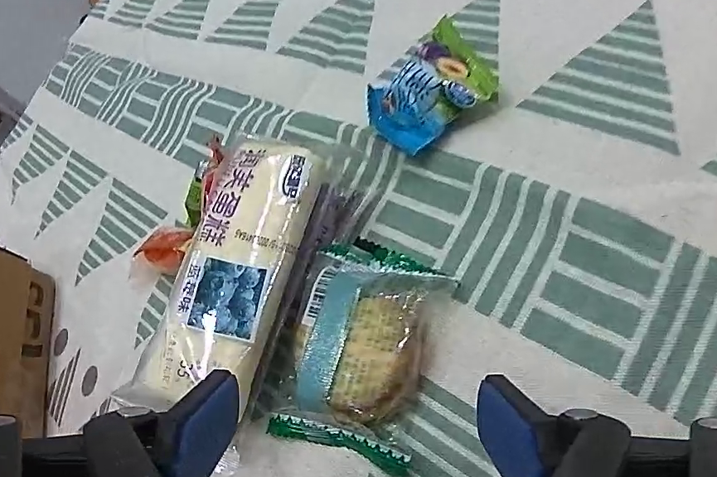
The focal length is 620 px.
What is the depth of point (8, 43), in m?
1.294
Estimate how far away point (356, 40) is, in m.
0.332
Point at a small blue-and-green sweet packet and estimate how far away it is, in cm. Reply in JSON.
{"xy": [433, 88], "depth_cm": 25.6}
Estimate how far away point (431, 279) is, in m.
0.232
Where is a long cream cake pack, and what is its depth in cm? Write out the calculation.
Location: (234, 262)
Opposite edges: (185, 260), (280, 302)
Span in the image = sqrt((280 - 185)**2 + (302 - 260)**2) = 104 px
Real span ~ 4.2 cm
Distance = focal length * real span / span in the image = 620 * 4.2 / 104 = 25.0 cm
